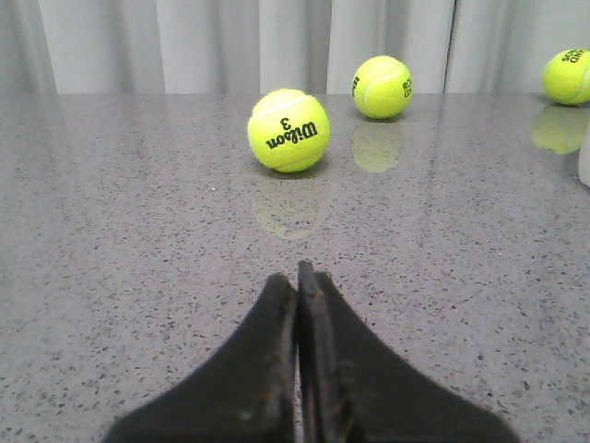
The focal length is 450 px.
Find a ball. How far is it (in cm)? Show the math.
Pixel: (289, 130)
Edges: (247, 130), (330, 130)
Apparent size = 330 - 247 = 83 px
Actual size ≈ 6.7 cm
Distance from the camera = focal length * actual size / apparent size = 450 * 6.7 / 83 = 36.3 cm
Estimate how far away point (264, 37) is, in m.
0.607
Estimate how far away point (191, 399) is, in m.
0.063
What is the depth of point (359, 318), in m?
0.092
